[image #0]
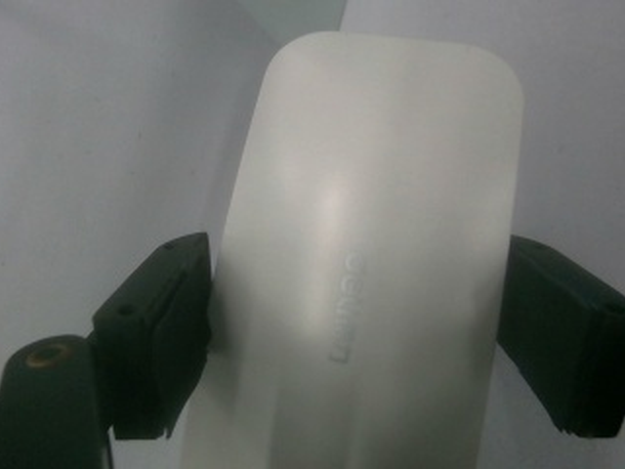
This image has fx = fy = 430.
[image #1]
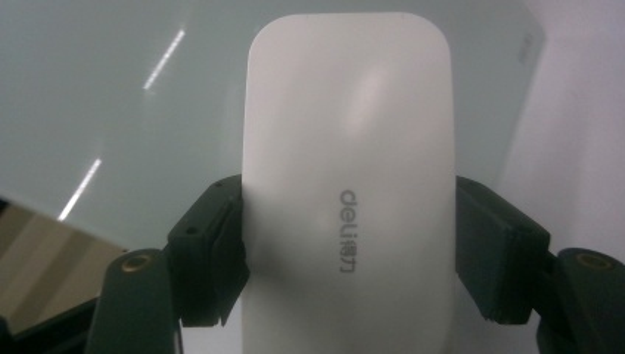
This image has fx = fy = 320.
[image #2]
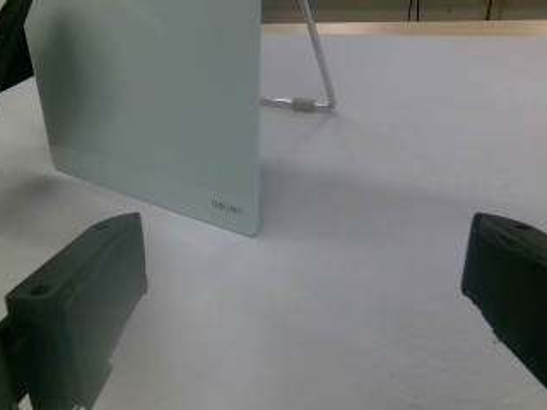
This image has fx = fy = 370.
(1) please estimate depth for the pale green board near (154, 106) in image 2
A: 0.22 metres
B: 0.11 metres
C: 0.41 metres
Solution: A: 0.22 metres
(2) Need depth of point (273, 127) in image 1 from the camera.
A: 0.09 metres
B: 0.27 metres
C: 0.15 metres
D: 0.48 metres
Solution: A: 0.09 metres
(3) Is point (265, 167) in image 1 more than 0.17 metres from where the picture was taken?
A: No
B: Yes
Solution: A: No
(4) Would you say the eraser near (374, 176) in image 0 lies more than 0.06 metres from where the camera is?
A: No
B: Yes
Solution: B: Yes
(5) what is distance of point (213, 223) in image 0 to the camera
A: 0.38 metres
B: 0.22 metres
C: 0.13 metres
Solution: C: 0.13 metres
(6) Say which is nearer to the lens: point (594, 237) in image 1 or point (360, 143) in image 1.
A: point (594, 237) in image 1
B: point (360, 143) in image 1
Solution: B: point (360, 143) in image 1
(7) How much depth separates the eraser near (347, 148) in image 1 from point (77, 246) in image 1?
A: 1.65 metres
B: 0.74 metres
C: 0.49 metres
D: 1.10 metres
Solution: D: 1.10 metres
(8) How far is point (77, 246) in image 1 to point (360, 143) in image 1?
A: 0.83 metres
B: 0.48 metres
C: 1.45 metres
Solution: C: 1.45 metres
